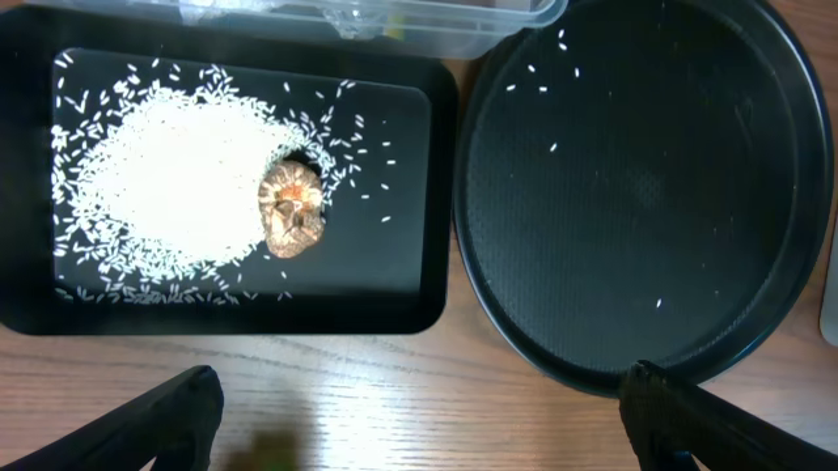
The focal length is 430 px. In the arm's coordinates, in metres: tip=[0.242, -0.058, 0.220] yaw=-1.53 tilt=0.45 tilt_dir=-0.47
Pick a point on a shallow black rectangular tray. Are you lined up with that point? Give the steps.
Shallow black rectangular tray: at (368, 280)
Where the gripper would land: (350, 259)
Error right in the image ≈ 0.013 m
Error up in the image ≈ -0.016 m
Image right, in the arm's axes = (cos(yaw), sin(yaw)) = (cos(-1.53), sin(-1.53)) = (0.041, -0.999)
Image up, in the arm's axes = (-sin(yaw), cos(yaw)) = (0.999, 0.041)
Move = error right × image right + error up × image up = 0.013 × (0.041, -0.999) + (-0.016) × (0.999, 0.041) = (-0.015, -0.014) m
New position = tip + move = (0.242, -0.058) + (-0.015, -0.014) = (0.227, -0.072) m
Length of the move = √((-0.015)² + (-0.014)²) = 0.021 m
Lined up (within 0.02 m)? 0.021 ≥ 0.02, so no
